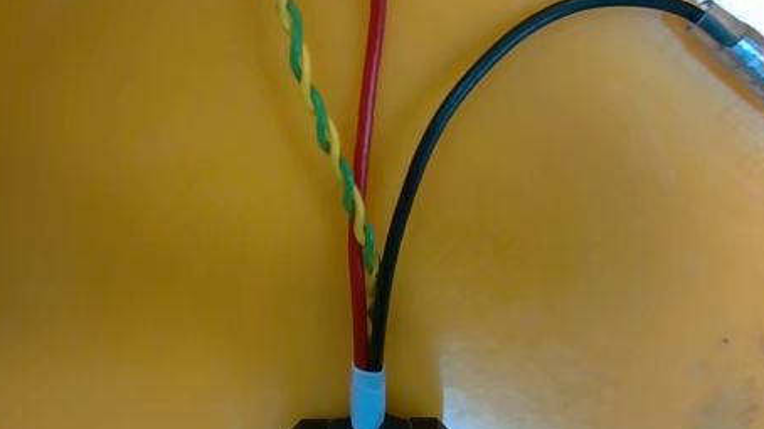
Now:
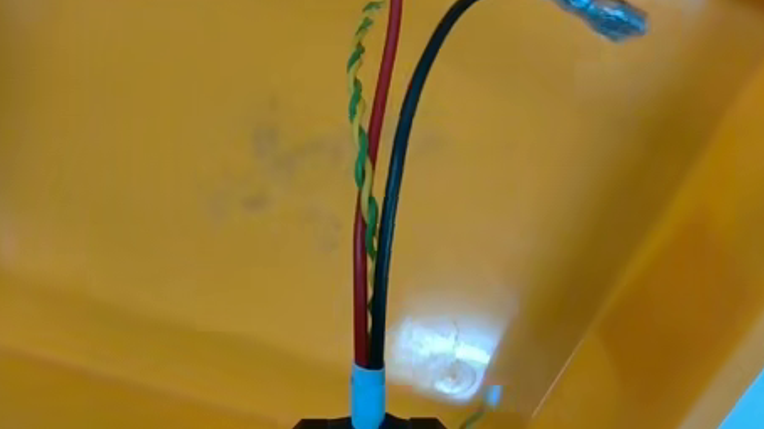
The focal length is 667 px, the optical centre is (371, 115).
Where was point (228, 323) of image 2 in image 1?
out of view
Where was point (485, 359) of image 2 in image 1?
out of view
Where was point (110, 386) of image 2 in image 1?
out of view
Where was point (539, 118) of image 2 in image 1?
out of view
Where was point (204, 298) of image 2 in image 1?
out of view
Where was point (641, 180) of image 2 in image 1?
out of view
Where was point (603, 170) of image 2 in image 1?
out of view
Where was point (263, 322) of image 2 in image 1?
out of view
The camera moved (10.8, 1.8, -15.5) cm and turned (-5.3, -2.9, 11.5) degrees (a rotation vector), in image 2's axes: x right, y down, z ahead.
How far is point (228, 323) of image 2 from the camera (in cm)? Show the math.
In image 1: out of view, so can't triangulate
Depth by eye ≈ 28.7 cm
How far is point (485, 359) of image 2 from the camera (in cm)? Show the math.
In image 1: out of view, so can't triangulate
Depth by eye ≈ 30.3 cm
